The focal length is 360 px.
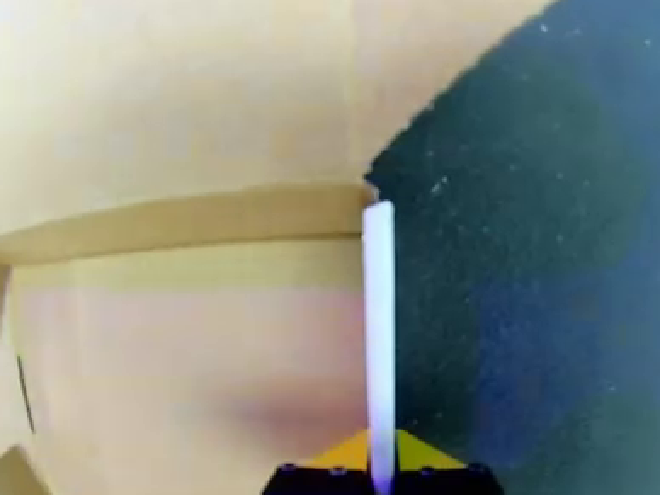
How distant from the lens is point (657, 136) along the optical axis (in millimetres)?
94

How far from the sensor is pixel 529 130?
0.338 ft

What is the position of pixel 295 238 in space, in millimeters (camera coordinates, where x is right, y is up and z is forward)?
(-11, 3, 111)

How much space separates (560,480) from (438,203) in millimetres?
110

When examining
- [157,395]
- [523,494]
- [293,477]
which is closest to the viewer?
[293,477]

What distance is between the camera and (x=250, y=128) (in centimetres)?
11.6

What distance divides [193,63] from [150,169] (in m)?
0.047

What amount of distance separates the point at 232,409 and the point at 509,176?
0.120 m

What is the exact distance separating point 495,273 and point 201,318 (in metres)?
0.096

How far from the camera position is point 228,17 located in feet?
0.417

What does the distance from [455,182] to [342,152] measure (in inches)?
1.44

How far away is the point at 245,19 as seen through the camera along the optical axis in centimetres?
12.5

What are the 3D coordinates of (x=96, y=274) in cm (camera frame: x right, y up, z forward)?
(-9.7, -0.7, 12.4)

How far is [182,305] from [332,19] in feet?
0.389

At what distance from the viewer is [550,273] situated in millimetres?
97

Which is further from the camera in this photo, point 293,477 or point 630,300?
point 630,300

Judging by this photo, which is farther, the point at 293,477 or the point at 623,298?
the point at 623,298

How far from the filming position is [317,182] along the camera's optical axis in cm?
11.1

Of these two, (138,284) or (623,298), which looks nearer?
(623,298)

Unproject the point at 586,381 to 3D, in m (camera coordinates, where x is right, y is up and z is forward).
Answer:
(0.086, -0.043, 0.091)

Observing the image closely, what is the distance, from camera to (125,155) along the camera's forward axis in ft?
0.417

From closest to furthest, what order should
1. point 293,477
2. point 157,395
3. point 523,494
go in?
point 293,477, point 523,494, point 157,395

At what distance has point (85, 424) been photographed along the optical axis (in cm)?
12.1
